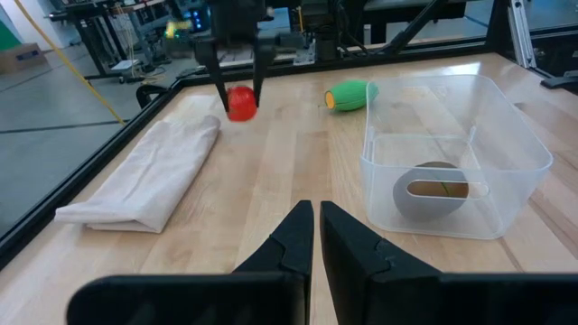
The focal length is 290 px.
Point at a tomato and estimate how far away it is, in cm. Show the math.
Location: (241, 103)
Edges: (242, 87), (242, 122)
Size in the image = 122 − 87 = 35 px
Real size ≈ 4.8 cm
Depth = focal length × real size / size in the image = 290 × 4.8 / 35 = 39.8 cm
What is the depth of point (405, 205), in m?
0.256
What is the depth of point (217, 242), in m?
0.295
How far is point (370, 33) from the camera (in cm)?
98.0
